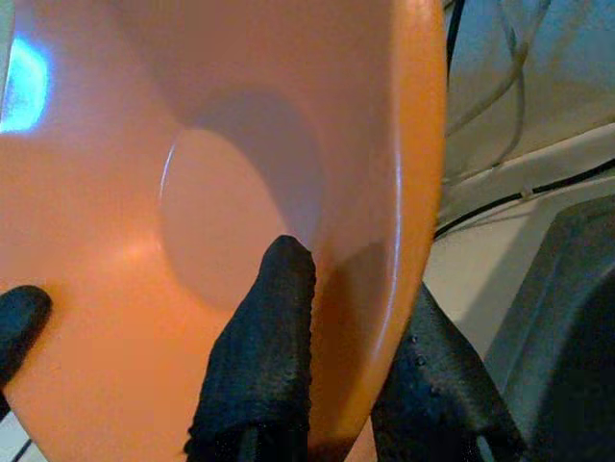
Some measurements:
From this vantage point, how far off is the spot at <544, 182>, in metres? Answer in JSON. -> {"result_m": 0.369}
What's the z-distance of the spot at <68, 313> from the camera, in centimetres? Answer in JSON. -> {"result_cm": 17.8}
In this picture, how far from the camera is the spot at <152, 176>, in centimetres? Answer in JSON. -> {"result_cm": 19.1}
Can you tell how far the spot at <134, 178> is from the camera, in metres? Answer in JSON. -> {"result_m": 0.192}
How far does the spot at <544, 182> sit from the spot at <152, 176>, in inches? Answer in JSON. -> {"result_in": 14.1}
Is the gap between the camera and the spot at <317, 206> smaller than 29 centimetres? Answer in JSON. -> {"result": true}
